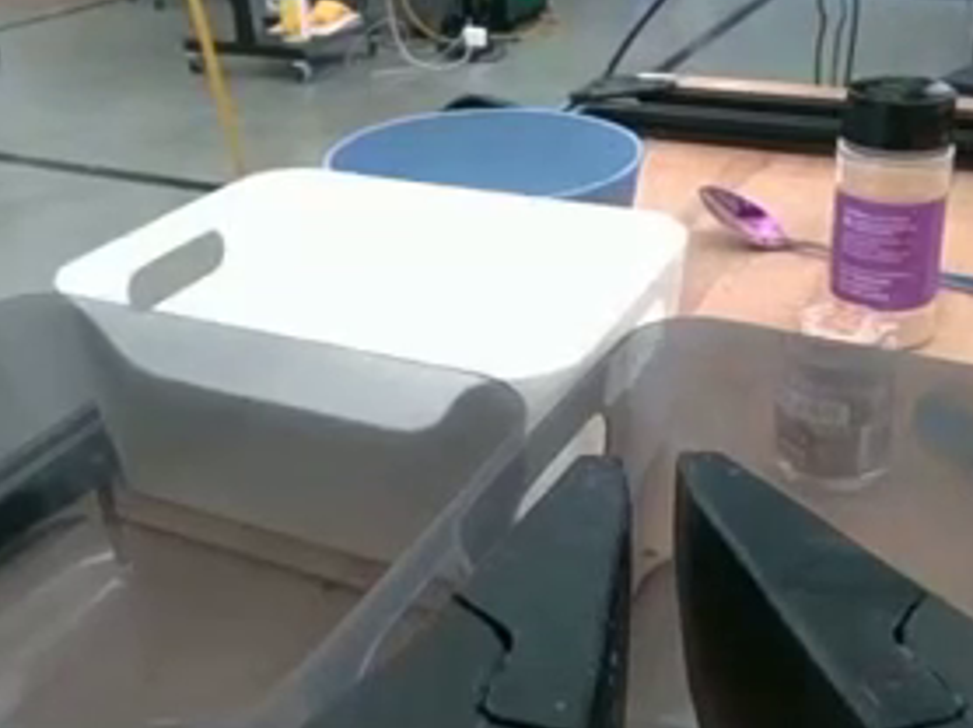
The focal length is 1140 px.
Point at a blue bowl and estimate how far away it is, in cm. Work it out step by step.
Location: (561, 155)
Edge pixels: (361, 131), (639, 164)
Size in pixels = sqrt((639 - 361)^2 + (164 - 131)^2) = 280 px
Actual size: about 14.2 cm
Depth = focal length * actual size / size in pixels = 1140 * 14.2 / 280 = 57.8 cm
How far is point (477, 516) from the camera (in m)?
0.292
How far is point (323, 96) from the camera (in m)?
4.130
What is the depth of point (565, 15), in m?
5.000
